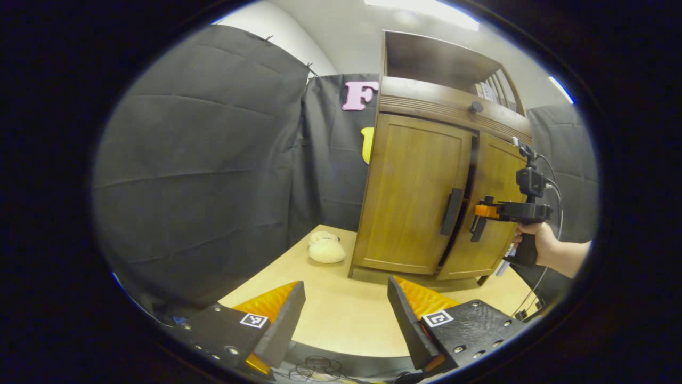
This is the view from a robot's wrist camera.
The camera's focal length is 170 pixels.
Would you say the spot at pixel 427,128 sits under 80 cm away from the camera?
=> yes
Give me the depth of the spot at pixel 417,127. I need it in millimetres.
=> 444 mm
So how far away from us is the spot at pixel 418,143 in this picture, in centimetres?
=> 45.4 cm
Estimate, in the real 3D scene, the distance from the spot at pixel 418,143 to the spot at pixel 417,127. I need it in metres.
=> 0.056 m
